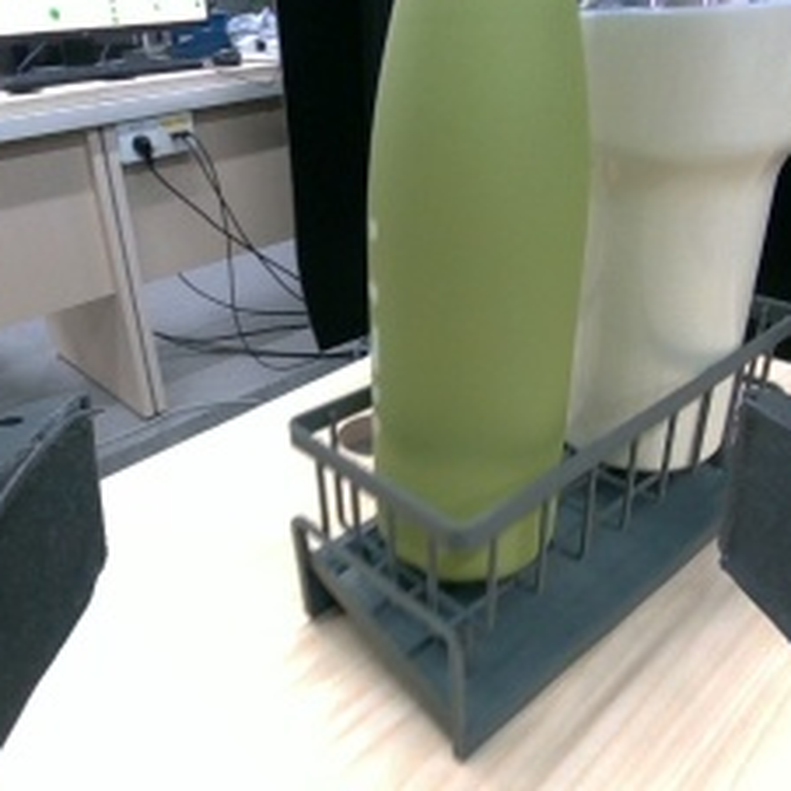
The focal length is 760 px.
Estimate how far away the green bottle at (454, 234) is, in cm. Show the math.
Actual size ≈ 6.5 cm
Edge pixels: (369, 234), (582, 234)
Size in pixels = 582 - 369 = 213 px
Depth = focal length · actual size / size in pixels = 760 · 6.5 / 213 = 23.2 cm
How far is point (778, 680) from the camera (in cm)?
29.3
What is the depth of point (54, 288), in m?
1.570
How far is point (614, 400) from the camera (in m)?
0.328
